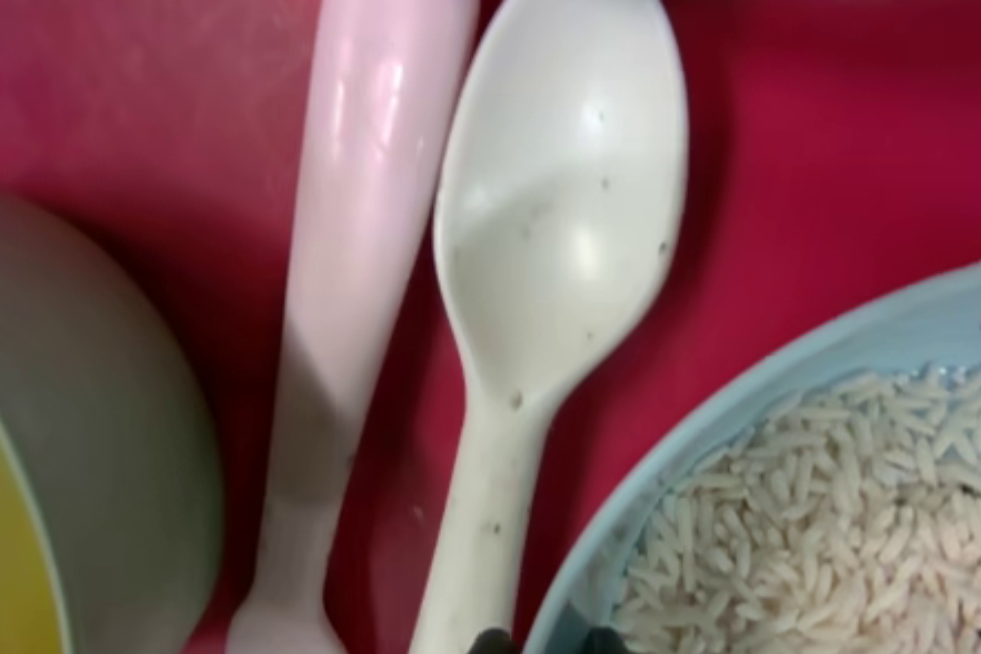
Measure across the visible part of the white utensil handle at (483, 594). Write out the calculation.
Physical size ≈ 1.4 cm
Edges: (428, 582), (513, 602)
Size in the image = √((513 − 428)² + (602 − 582)²) = 87 px
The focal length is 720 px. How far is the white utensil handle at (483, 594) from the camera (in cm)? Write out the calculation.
Depth = focal length × physical size / size in the image = 720 × 1.4 / 87 = 11.6 cm
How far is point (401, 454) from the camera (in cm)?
12.0
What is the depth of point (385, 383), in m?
0.117
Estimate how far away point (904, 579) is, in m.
0.097
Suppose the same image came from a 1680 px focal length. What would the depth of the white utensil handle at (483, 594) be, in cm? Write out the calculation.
Depth = focal length × physical size / size in the image = 1680 × 1.4 / 87 = 27.0 cm
